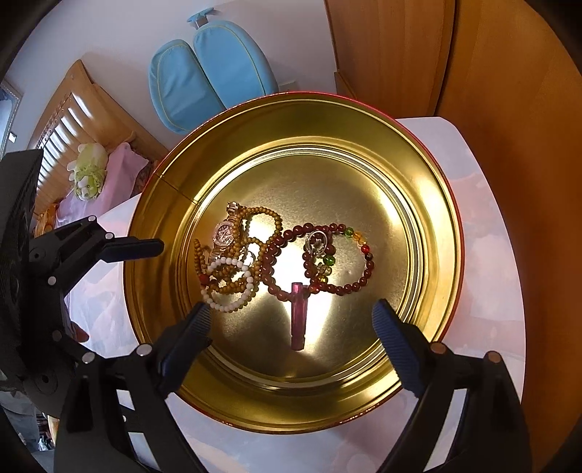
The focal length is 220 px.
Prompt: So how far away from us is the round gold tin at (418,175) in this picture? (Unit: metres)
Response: 0.152 m.

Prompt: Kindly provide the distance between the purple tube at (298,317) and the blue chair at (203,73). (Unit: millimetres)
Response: 773 mm.

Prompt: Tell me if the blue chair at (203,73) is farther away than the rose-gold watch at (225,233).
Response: Yes.

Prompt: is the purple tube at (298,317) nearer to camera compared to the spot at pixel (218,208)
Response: Yes.

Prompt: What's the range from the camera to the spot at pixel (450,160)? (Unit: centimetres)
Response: 19.9 cm.

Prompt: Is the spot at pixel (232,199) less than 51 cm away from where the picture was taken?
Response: Yes.

